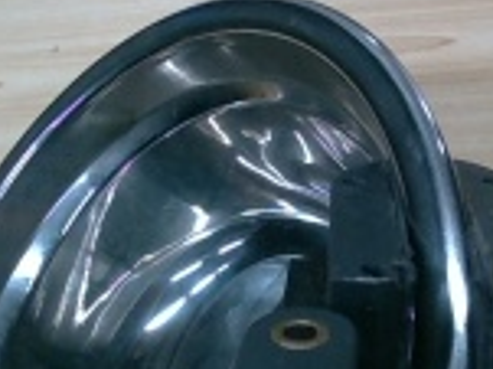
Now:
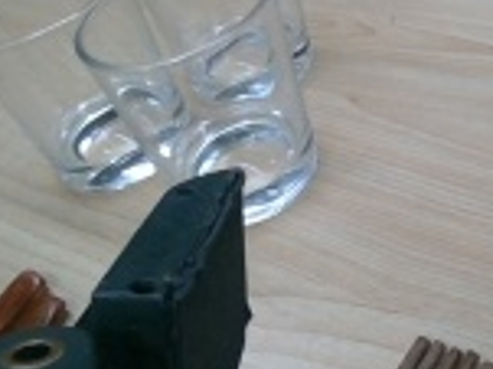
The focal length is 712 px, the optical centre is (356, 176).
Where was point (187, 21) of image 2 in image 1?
out of view
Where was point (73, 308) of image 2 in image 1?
out of view
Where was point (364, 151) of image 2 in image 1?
out of view
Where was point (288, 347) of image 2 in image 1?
out of view
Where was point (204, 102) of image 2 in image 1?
out of view
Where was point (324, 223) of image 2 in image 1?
out of view
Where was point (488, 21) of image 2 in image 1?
out of view
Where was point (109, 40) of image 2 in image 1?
out of view
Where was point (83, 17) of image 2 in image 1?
out of view
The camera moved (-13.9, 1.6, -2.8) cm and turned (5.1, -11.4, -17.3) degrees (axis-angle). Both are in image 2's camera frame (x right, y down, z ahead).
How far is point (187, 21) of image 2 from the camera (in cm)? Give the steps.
In image 1: out of view, so can't triangulate
Depth: about 29.1 cm
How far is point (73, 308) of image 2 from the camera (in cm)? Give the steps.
In image 1: out of view, so can't triangulate
Depth: about 27.4 cm
